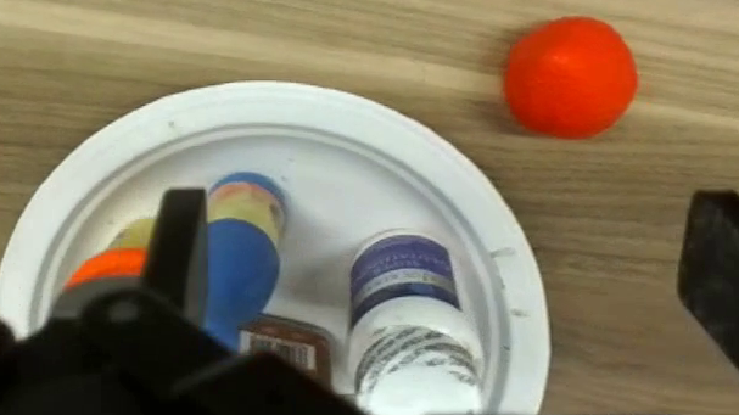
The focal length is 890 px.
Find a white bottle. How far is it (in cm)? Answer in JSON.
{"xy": [414, 346], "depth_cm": 27.8}
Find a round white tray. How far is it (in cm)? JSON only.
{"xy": [370, 175], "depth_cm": 34.7}
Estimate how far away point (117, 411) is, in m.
0.112
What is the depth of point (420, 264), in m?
0.323
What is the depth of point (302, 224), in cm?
35.9
